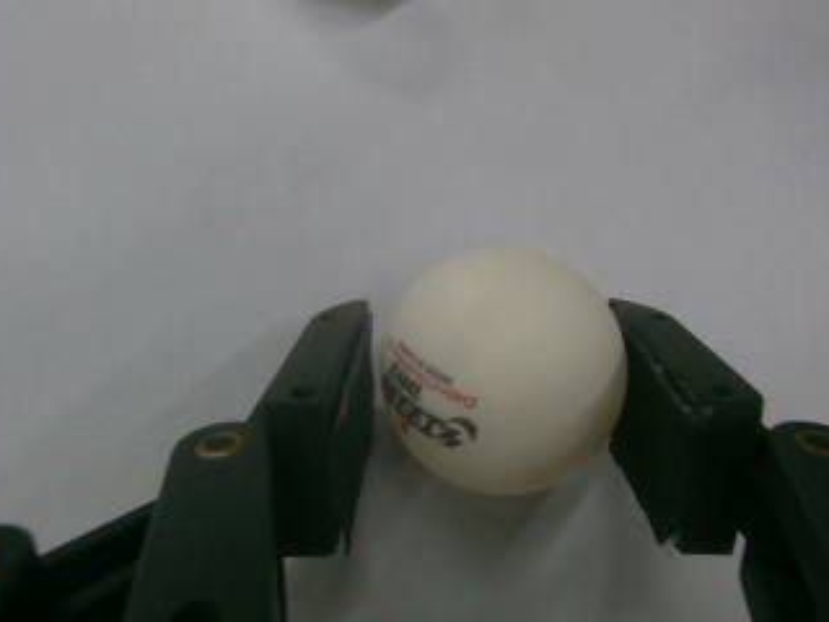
What's the distance from my viewpoint to the white ball located at (x=503, y=353)? Reply in plain English.
=> Maybe 6.8 centimeters.
Tell me the width of the white ball located at (x=503, y=353) in the real world. Reply in plain English.
=> roughly 3.2 centimeters
